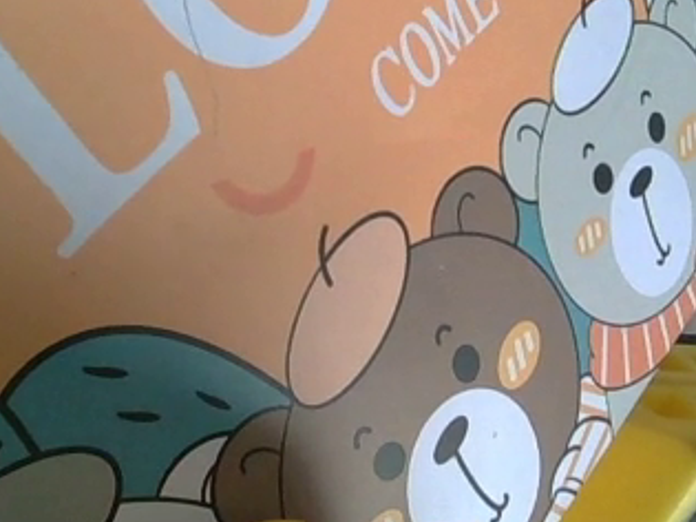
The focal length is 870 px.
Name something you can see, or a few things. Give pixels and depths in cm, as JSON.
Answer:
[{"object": "box lid", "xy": [104, 47], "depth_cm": 7.3}]

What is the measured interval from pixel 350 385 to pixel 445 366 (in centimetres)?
1.4

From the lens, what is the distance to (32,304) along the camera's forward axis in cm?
7.3

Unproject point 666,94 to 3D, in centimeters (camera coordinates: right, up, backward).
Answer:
(4.7, 2.5, -12.7)

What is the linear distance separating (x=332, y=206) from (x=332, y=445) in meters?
0.03

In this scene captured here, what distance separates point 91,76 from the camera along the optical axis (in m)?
0.07

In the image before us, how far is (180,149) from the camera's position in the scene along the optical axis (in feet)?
0.26

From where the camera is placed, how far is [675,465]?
0.15m

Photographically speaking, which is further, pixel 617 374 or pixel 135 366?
pixel 617 374

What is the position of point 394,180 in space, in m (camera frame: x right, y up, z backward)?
(0.005, 0.009, -0.096)

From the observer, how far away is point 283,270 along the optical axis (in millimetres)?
89

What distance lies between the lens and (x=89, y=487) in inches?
3.13

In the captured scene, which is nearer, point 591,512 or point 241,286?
point 241,286

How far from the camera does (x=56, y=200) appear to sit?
73mm

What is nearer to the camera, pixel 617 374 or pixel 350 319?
pixel 350 319

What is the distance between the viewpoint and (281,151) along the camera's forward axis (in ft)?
0.28

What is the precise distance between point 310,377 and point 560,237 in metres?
0.04
